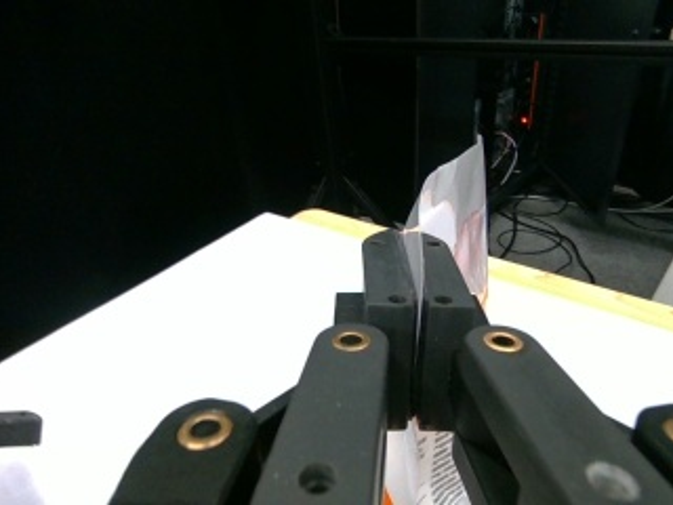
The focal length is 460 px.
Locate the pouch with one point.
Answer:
(457, 211)

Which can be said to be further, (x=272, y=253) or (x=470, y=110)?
(x=470, y=110)

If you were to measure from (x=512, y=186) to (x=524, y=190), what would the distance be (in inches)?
6.46

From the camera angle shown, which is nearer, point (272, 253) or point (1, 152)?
point (272, 253)

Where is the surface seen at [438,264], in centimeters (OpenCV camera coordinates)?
(2.1, 0.2, 9.3)

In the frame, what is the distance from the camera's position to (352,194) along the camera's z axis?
1.586 meters

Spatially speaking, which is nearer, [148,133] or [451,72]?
[148,133]

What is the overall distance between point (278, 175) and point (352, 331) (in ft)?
4.690

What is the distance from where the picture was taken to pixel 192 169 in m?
1.223

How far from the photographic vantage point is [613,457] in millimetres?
48

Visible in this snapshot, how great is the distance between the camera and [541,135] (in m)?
1.812

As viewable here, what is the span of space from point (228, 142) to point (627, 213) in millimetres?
1507

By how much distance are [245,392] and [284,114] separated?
1.195 m

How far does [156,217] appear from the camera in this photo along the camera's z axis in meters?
1.182

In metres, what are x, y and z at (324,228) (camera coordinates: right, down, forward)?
(-0.013, -0.029, 0.549)

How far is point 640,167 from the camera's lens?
1672 millimetres

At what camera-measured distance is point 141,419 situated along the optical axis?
34.6 centimetres

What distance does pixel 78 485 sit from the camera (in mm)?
308
